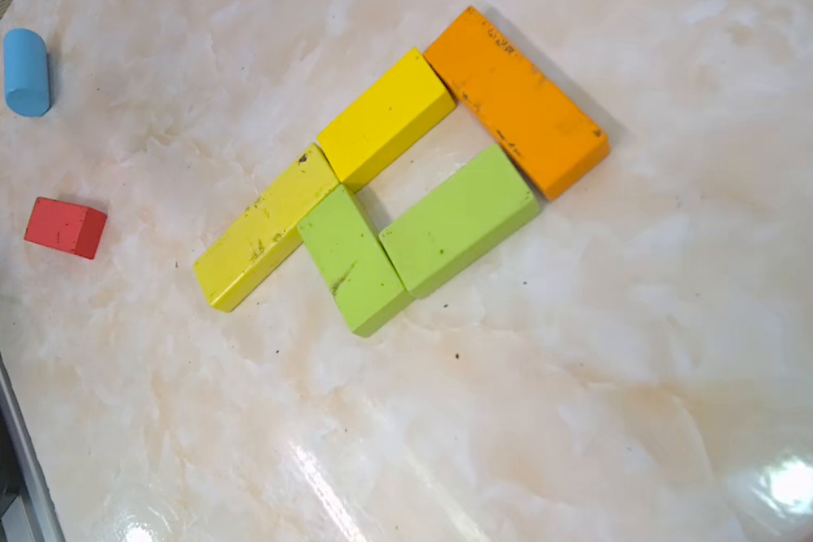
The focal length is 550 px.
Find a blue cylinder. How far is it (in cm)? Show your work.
Pixel: (23, 42)
Edge pixels: (25, 29), (27, 115)
Span in pixels = sqrt((27 - 25)^2 + (115 - 29)^2) = 86 px
Physical span: about 6.5 cm
Distance = focal length * physical span / span in pixels = 550 * 6.5 / 86 = 41.6 cm
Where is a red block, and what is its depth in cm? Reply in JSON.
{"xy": [66, 226], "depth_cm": 35.4}
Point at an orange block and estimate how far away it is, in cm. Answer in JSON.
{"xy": [555, 144], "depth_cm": 21.0}
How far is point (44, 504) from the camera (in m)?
0.330
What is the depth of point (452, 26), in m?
0.245
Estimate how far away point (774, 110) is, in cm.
19.1
